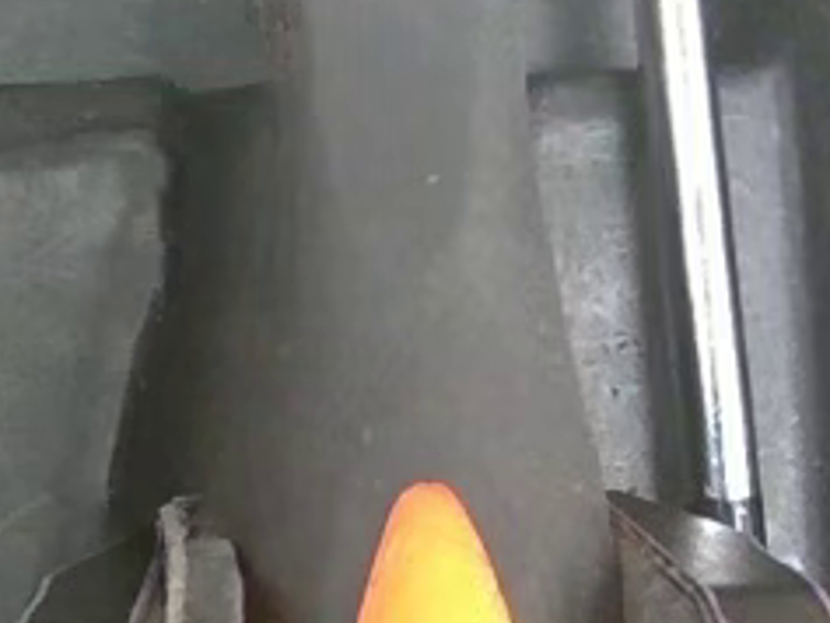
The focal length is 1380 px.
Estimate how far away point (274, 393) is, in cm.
8.7
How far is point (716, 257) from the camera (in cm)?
10.3
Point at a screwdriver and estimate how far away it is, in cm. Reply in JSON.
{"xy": [397, 474], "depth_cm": 8.2}
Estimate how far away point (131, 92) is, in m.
0.103
